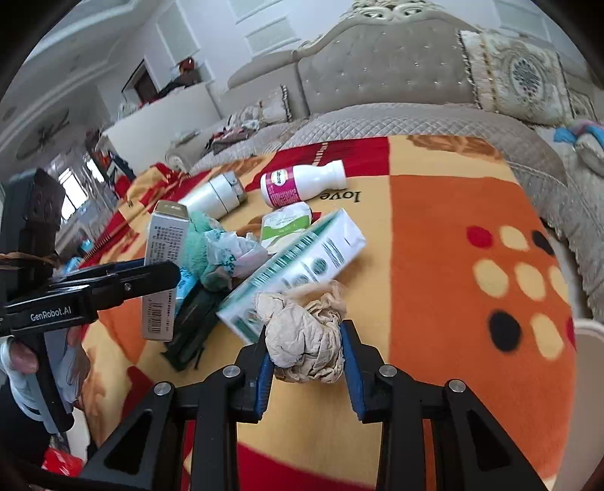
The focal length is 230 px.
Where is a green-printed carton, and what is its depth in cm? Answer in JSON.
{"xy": [302, 265], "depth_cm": 15.6}
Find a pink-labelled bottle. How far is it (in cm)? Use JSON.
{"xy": [302, 183], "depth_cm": 27.3}
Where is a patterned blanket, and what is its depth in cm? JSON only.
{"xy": [453, 245], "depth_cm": 17.3}
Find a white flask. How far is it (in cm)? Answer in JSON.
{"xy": [216, 198], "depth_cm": 32.2}
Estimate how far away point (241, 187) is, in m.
0.340
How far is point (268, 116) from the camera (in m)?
1.372
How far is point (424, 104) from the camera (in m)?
0.855
